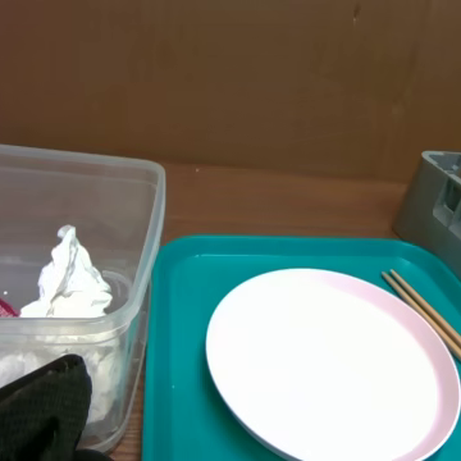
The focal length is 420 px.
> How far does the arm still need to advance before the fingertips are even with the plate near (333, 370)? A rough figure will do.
~6 in.
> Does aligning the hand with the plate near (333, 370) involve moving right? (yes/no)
Yes.
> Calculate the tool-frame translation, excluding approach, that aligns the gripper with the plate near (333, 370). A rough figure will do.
1 in to the right / 6 in down.
